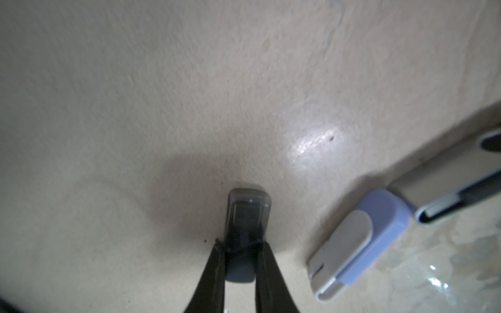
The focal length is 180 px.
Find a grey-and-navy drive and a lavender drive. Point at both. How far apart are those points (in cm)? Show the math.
Grey-and-navy drive: at (444, 186), depth ≈ 6.9 cm
Lavender drive: at (357, 244), depth ≈ 7.4 cm
Difference in the image plane ≈ 3.9 cm
Depth difference = 7.4 - 6.9 = 0.5 cm
Total distance = √(difference in the image plane² + depth difference²) = √(3.9² + 0.5²) = 3.9 cm
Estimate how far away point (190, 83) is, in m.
0.059
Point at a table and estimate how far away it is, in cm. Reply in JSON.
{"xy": [162, 81], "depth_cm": 5.9}
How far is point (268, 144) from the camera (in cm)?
6.7
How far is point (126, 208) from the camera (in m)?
0.078
